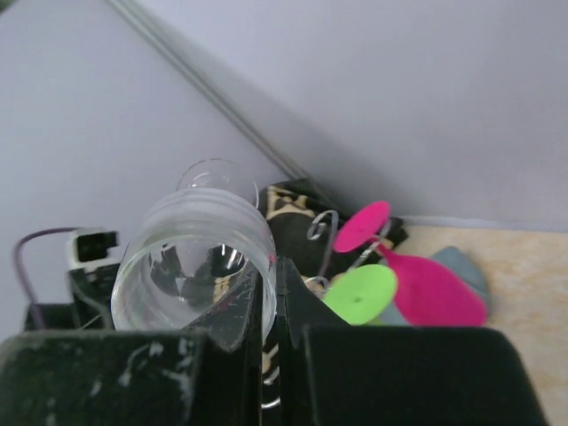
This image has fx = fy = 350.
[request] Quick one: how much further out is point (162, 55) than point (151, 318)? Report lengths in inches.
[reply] 26.1
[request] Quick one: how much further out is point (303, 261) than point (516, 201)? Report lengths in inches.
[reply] 5.9
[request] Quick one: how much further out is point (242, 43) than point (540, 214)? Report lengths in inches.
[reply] 3.6
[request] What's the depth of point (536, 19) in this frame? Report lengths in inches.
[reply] 14.4
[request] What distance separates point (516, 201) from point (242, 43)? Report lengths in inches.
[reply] 23.1
